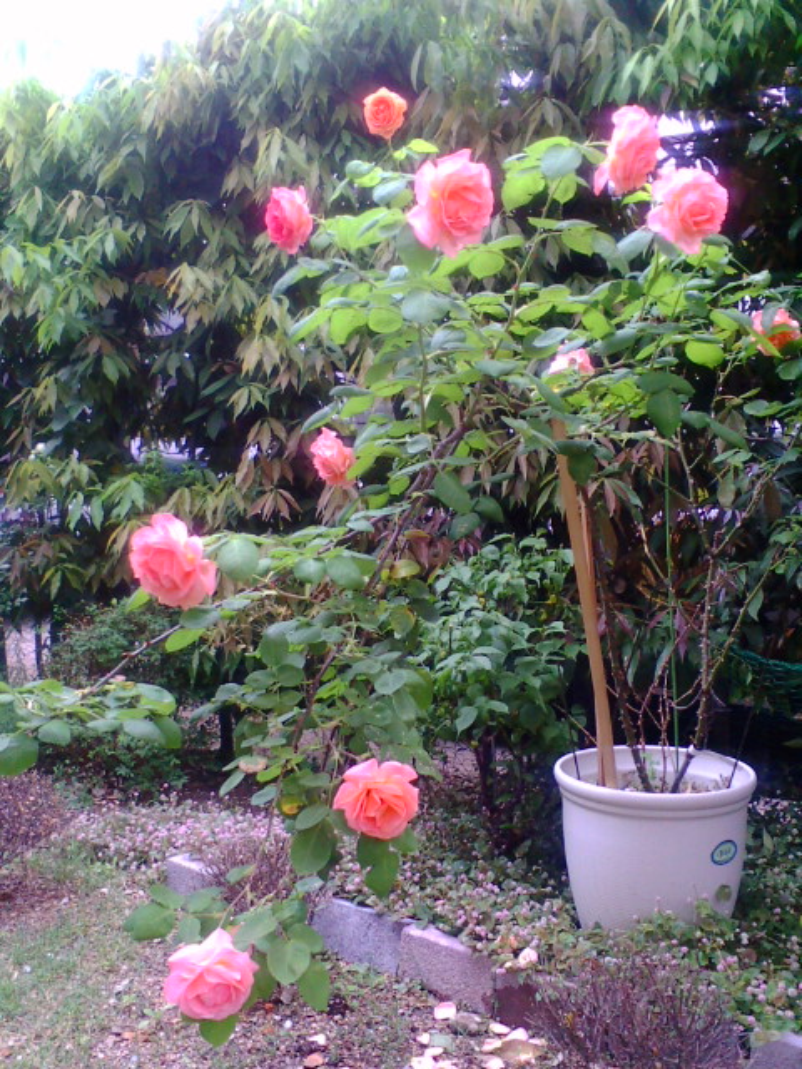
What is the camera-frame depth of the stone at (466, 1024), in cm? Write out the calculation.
Edges: (448, 1019), (485, 1028)
Physical size parallel to the image plane ~ 6.2 cm
Apparent size = sqrt((485 - 448)**2 + (1028 - 1019)**2) = 38 px
Focal length ~ 1080 px
Distance = focal length * physical size / apparent size = 1080 * 6.2 / 38 = 176.2 cm
